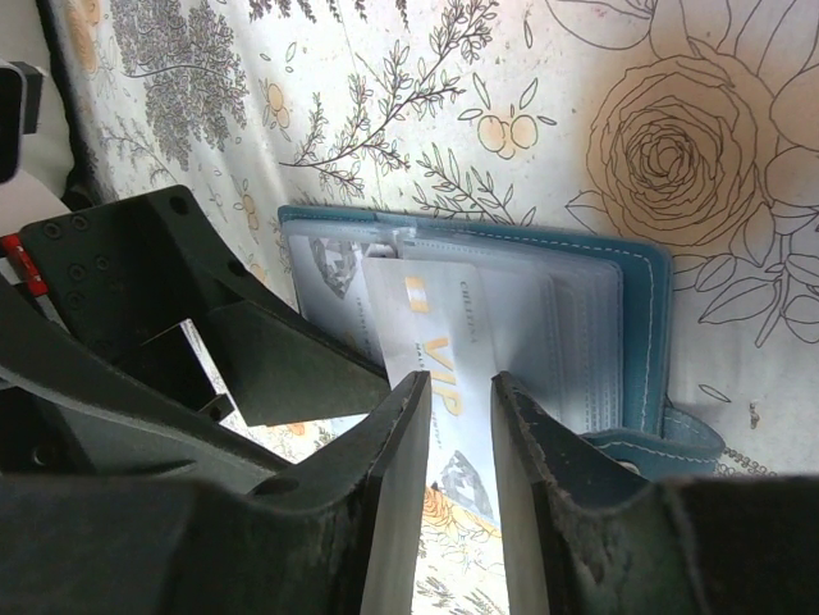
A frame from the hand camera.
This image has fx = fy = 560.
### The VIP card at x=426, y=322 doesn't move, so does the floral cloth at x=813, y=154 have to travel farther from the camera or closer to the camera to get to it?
Farther.

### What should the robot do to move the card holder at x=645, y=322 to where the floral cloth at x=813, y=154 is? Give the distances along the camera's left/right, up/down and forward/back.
2.0 cm to the right, 3.0 cm up, 3.1 cm back.

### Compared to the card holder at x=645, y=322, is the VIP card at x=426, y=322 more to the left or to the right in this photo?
Left.

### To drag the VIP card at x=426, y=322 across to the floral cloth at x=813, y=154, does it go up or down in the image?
Up.

